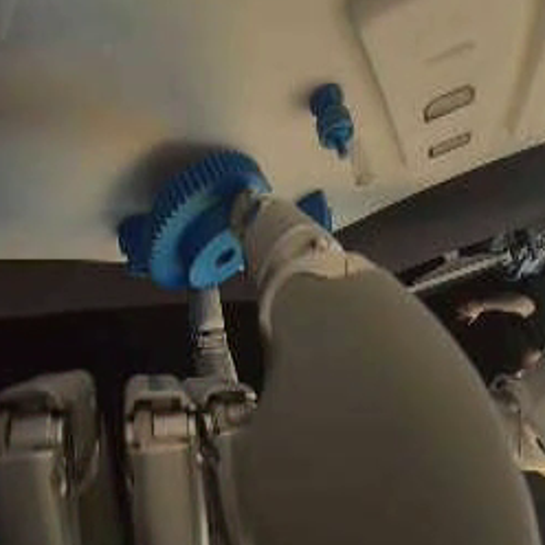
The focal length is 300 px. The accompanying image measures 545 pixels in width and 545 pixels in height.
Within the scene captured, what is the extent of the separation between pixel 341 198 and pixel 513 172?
168mm

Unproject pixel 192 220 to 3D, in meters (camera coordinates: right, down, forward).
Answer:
(-0.037, -0.020, 0.135)

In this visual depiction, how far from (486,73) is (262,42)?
0.09 meters

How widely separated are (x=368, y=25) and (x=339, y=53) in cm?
1.7

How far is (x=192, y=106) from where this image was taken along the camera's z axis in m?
0.10

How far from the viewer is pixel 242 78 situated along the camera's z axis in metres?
0.09

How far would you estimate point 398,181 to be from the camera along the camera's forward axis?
193mm

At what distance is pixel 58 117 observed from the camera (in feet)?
0.25

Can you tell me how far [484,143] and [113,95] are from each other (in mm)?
190

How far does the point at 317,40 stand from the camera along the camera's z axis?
3.33 inches

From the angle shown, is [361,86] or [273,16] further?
[361,86]

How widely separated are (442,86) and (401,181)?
0.320 ft

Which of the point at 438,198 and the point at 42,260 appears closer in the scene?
the point at 42,260

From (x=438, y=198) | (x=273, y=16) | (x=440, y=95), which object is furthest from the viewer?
(x=438, y=198)

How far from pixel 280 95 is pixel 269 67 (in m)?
0.01

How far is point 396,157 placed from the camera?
0.531 ft

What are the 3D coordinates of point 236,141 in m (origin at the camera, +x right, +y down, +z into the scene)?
(-0.015, -0.044, 0.121)

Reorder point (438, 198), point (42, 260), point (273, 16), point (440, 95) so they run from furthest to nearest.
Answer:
point (438, 198)
point (42, 260)
point (440, 95)
point (273, 16)

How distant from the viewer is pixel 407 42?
8.0cm

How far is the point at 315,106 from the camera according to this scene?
10.9 cm

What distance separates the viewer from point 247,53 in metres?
0.08

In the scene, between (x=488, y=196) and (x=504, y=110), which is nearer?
(x=504, y=110)

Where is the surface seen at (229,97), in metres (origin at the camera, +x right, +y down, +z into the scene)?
(-0.015, -0.049, 0.098)
